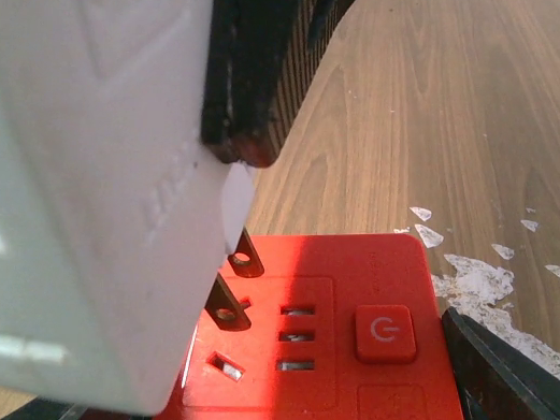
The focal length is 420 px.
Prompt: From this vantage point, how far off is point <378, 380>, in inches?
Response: ~3.2 inches.

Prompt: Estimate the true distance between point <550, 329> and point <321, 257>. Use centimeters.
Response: ~14.2 centimeters.

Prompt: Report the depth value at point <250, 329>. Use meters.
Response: ~0.092 meters.

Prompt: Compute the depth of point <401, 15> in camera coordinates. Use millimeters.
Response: ~429 millimeters.

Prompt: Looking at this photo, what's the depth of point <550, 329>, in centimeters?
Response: ~18.1 centimeters.

